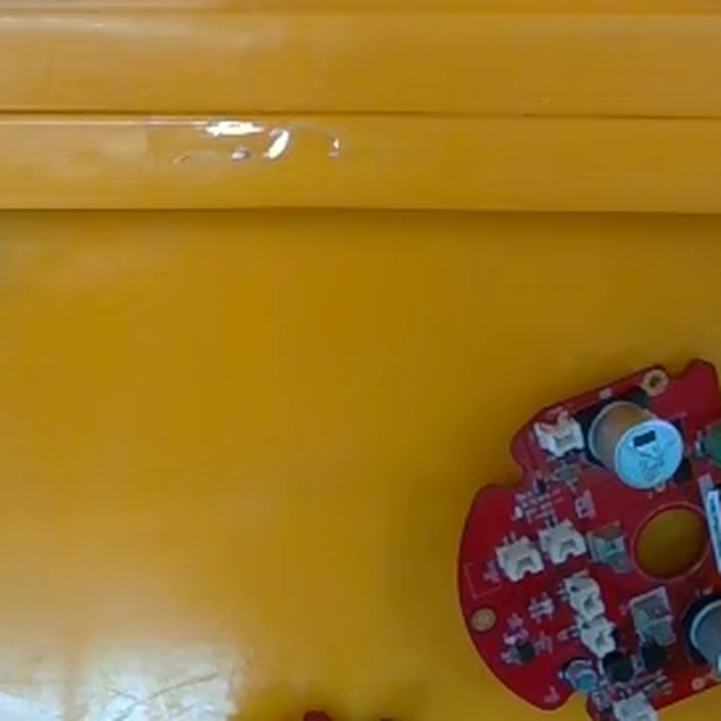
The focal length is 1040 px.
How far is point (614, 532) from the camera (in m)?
0.248
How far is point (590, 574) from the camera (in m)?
0.250
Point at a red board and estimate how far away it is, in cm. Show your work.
Position in the image: (532, 640)
Edge pixels: (493, 672), (718, 465)
Span in the image = √((718 - 493)² + (672 - 465)²) = 306 px
True span ≈ 7.4 cm
Depth = focal length · true span / span in the image = 1040 · 7.4 / 306 = 25.2 cm
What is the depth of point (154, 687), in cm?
27.8
